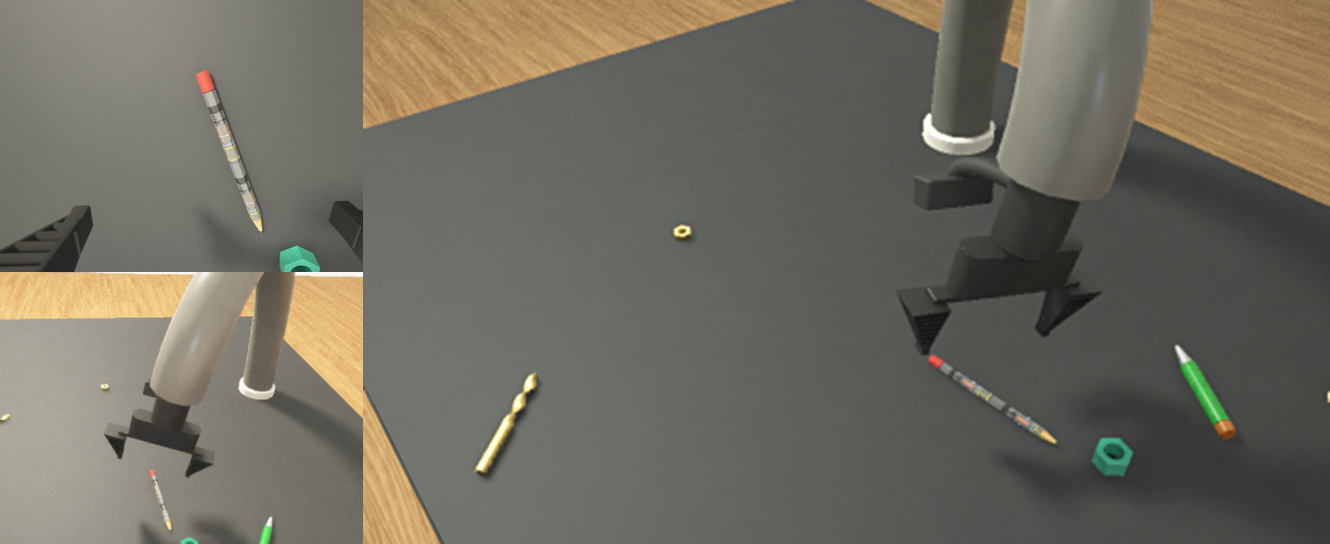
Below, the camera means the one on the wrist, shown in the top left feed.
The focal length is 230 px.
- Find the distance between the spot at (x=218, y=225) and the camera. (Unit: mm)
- around 194 millimetres
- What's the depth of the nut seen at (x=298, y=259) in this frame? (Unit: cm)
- around 17.8 centimetres
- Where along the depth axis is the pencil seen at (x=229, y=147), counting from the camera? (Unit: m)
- around 0.162 metres
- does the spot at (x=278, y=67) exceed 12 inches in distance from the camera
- no
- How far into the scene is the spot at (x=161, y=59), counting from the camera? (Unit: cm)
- around 15.8 centimetres
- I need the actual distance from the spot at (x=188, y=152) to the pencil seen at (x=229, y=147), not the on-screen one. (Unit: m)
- around 0.033 metres
